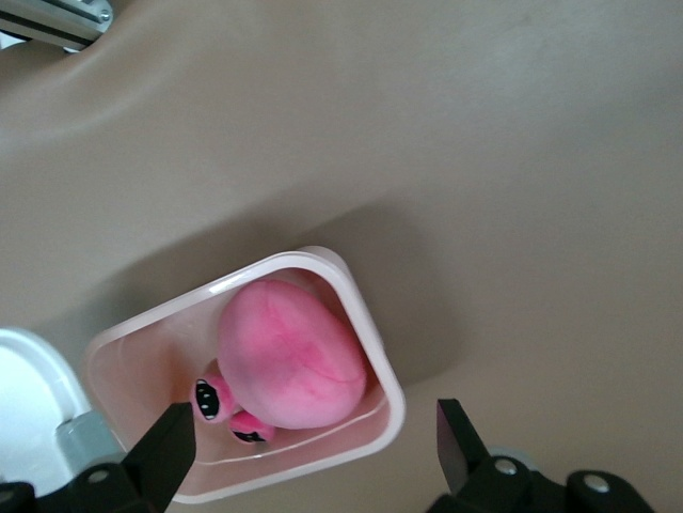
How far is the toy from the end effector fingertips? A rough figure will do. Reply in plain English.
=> It measures 263 mm.
